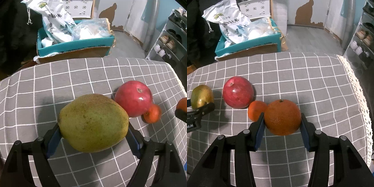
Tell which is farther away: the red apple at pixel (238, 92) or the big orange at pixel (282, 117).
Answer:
the red apple
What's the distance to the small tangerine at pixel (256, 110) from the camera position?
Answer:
15.6 cm
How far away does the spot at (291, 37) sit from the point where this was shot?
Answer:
97.1 cm
